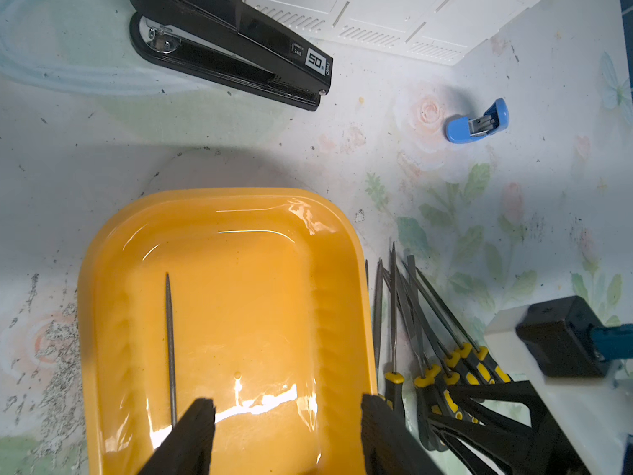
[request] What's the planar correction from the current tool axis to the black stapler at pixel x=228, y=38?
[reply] 0.039 metres left, 0.116 metres up
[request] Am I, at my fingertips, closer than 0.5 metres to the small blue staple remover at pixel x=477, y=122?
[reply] yes
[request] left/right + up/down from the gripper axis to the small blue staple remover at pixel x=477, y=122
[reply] 0.208 metres right, 0.057 metres up
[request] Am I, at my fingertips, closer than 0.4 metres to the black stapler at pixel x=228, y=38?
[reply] yes
